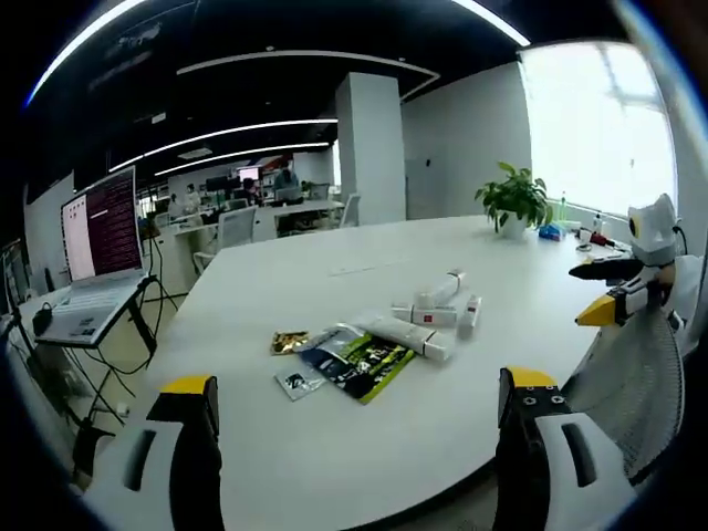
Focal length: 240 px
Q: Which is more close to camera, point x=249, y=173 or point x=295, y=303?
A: point x=295, y=303
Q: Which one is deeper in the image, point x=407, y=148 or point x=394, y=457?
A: point x=407, y=148
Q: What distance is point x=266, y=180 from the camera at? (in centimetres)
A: 501
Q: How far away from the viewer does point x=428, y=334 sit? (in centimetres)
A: 34
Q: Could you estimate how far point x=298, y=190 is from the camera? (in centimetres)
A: 345
